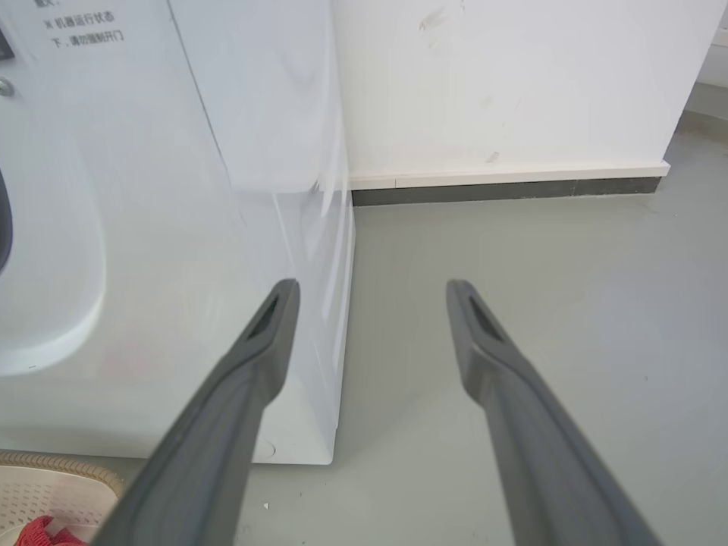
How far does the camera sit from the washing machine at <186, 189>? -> 186 mm.
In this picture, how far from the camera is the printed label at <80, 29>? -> 138 mm.
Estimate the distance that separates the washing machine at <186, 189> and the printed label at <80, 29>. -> 74 mm.
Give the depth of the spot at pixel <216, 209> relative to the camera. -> 195 mm.
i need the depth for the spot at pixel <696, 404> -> 480 mm.
